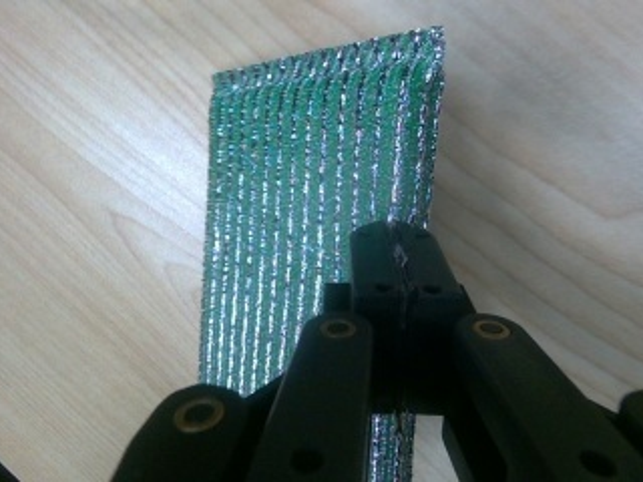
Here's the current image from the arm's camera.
For this image, determine the depth of pixel [615, 133]. Estimated at 13.8 cm.
Estimate how far from the lens pixel [129, 374] is. That's 18.8 cm.
Estimate how far from the lens pixel [177, 141] is. Its depth is about 17.3 cm.
Find which of pixel [388, 99] and pixel [75, 364] lies farther from the camera. Pixel [75, 364], by depth.
Does the camera see pixel [121, 211] at a greater distance than pixel [533, 37]? Reply YES or NO. YES
